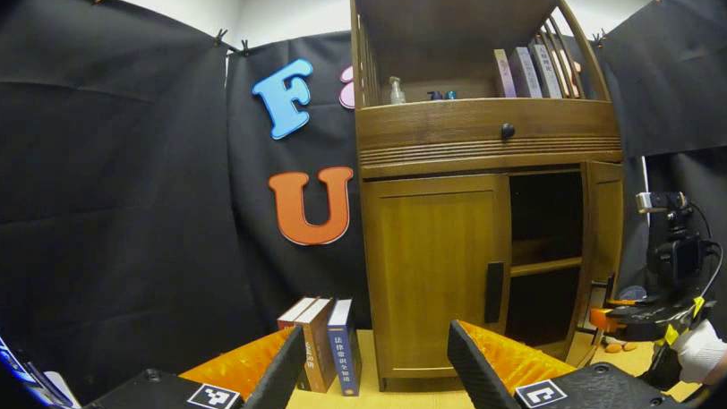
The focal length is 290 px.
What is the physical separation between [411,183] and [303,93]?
2.370 feet

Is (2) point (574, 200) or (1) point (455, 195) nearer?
(1) point (455, 195)

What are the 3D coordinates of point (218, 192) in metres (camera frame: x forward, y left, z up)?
(0.913, 0.507, 0.045)

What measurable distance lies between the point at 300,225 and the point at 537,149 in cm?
79.0

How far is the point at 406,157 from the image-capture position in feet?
1.585

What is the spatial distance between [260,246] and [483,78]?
1021 millimetres

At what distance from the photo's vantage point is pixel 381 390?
0.548 metres

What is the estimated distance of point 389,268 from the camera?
50.3 cm

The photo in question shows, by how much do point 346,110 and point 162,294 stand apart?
0.918 meters

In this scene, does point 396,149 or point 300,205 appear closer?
point 396,149

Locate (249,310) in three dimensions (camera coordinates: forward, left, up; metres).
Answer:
(0.942, 0.429, -0.444)

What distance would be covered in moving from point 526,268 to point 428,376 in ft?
1.094

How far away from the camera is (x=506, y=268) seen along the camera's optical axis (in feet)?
1.507

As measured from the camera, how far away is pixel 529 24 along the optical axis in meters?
0.574

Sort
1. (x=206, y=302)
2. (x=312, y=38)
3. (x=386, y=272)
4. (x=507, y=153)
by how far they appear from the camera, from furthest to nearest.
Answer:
(x=312, y=38) → (x=206, y=302) → (x=386, y=272) → (x=507, y=153)

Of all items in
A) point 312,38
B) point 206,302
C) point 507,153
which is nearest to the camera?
point 507,153

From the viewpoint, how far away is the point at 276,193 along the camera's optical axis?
3.245ft

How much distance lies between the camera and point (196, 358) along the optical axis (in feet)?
2.232

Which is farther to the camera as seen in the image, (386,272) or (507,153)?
(386,272)

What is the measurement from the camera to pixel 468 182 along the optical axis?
0.465 meters

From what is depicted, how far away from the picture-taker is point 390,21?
2.107ft

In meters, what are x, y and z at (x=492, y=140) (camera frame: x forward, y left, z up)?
(0.452, -0.225, 0.128)

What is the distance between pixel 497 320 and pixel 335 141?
2.623 feet
